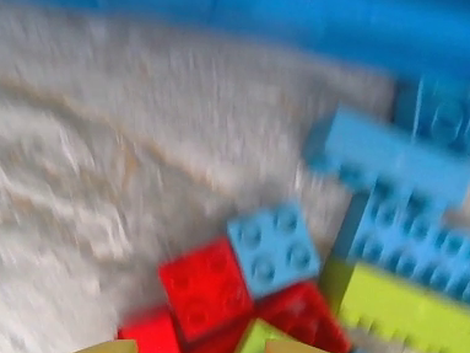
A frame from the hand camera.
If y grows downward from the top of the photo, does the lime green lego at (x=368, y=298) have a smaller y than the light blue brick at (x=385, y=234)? No
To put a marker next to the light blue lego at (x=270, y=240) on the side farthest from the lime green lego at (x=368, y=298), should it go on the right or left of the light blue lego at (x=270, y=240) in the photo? Left
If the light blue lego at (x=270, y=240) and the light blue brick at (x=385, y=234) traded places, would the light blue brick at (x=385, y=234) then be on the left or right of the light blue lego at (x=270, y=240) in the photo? Left
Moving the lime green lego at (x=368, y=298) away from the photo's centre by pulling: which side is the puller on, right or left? Right
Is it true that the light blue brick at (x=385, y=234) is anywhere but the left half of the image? Yes
